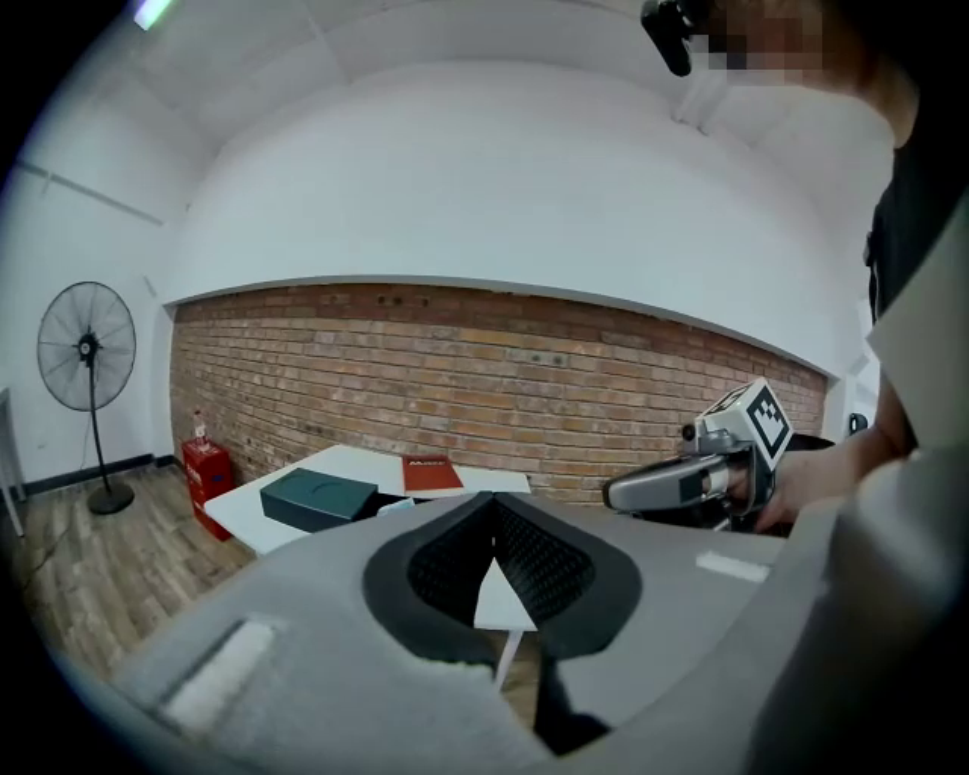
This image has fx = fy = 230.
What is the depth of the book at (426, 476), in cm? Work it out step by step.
Real span ≈ 17.2 cm
Edges: (403, 476), (458, 476)
Span in pixels = 458 - 403 = 55 px
Distance = focal length * real span / span in pixels = 230 * 17.2 / 55 = 71.9 cm
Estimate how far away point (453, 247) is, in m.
0.704
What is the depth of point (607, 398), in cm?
84.7
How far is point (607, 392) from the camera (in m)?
0.846
